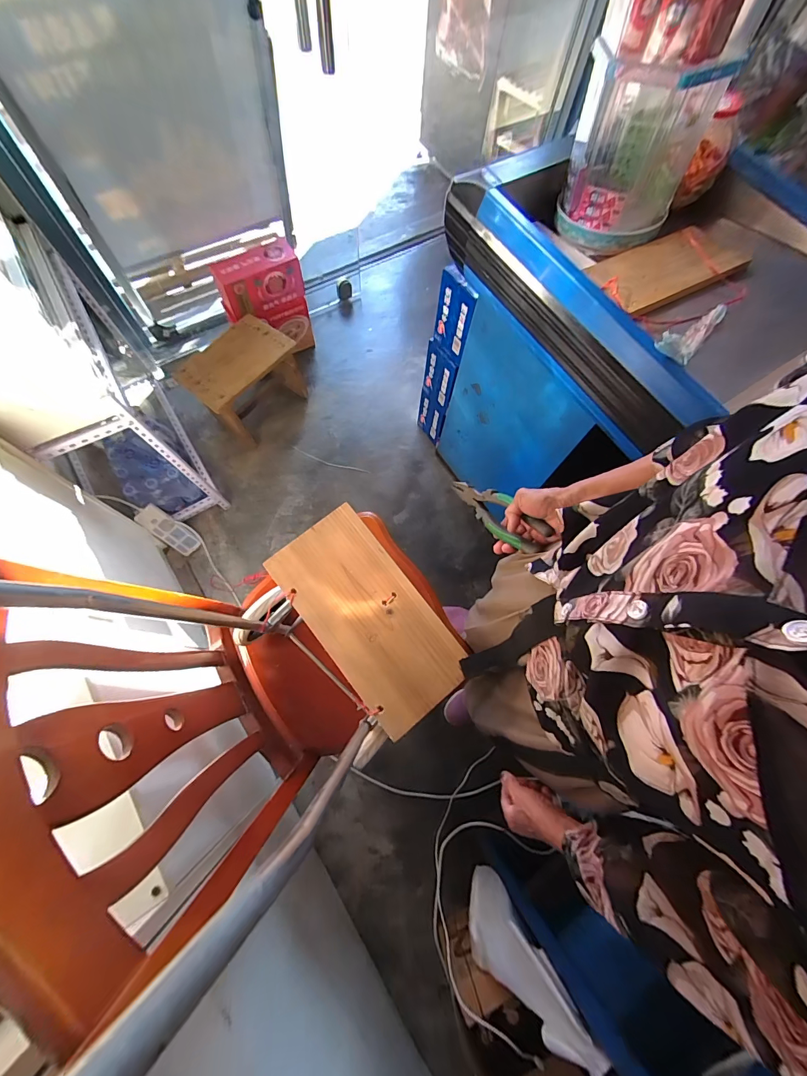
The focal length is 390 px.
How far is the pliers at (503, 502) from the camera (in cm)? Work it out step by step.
Edges: (453, 483), (542, 548)
True size across the line of sight: about 16.8 cm
Size in the image = sqrt((542 - 453)^2 + (548 - 483)^2) = 110 px
Depth = focal length * true size / size in the image = 390 * 16.8 / 110 = 59.6 cm
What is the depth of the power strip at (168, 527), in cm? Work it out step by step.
Edges: (136, 512), (199, 549)
True size across the line of sight: about 23.5 cm
Size in the image = sqrt((199 - 136)^2 + (549 - 512)^2) = 73 px
Depth = focal length * true size / size in the image = 390 * 23.5 / 73 = 125.5 cm
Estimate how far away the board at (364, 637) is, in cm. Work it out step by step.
Edges: (308, 528), (438, 704)
True size across the line of sight: about 35.5 cm
Size in the image = sqrt((438 - 308)^2 + (704 - 528)^2) = 219 px
Depth = focal length * true size / size in the image = 390 * 35.5 / 219 = 63.2 cm
